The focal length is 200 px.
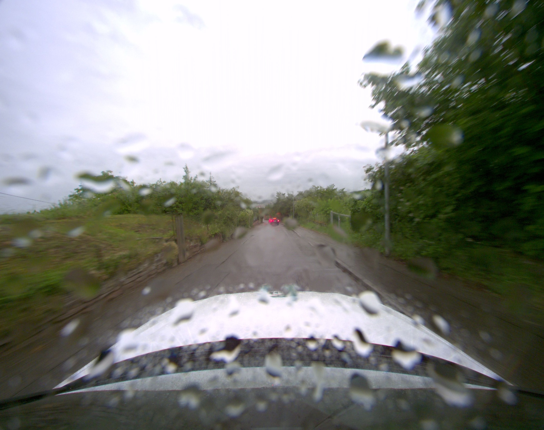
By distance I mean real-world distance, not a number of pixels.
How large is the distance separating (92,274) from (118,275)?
53 cm

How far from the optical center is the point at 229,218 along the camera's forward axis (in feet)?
45.4

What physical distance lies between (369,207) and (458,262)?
4852 millimetres

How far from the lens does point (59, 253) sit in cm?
438

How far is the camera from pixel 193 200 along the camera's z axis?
13665mm

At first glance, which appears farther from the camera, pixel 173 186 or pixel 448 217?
pixel 173 186

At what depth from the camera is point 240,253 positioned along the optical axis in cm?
890

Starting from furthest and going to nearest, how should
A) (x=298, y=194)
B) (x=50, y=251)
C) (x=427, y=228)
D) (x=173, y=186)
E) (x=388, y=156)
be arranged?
1. (x=298, y=194)
2. (x=173, y=186)
3. (x=388, y=156)
4. (x=427, y=228)
5. (x=50, y=251)

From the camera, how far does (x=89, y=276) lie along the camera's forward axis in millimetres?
3467

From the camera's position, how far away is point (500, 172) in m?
3.39

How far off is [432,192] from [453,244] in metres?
1.43

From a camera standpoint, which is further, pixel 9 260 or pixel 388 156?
pixel 388 156

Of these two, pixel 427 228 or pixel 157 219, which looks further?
pixel 157 219

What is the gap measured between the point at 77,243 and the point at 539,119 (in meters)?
8.92

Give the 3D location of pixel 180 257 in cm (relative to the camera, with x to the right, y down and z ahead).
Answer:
(-323, 147, 690)

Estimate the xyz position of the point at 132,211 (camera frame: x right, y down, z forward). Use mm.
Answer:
(-9665, -117, 13750)

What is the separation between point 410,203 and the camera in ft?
17.5

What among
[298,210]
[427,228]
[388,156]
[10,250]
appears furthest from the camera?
[298,210]

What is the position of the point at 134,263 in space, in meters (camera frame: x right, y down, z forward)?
(-3.15, 1.11, 4.56)

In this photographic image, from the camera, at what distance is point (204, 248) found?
937 centimetres

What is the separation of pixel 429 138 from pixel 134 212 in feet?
52.8

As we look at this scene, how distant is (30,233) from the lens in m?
4.77

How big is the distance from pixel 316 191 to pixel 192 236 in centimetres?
3282
